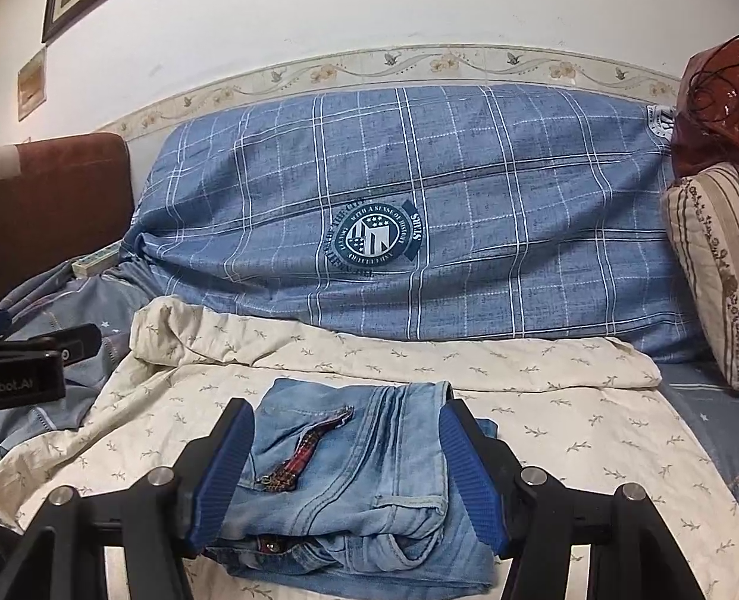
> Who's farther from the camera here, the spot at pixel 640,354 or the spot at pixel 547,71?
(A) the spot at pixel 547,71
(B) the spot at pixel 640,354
A
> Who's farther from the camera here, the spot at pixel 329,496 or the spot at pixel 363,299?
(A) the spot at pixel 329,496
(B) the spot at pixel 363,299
B
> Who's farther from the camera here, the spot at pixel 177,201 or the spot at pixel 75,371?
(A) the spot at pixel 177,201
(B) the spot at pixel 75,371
A
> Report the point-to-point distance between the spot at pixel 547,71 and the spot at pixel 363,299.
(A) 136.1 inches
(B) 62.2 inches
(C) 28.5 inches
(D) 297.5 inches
C
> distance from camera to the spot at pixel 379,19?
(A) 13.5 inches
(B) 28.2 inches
B
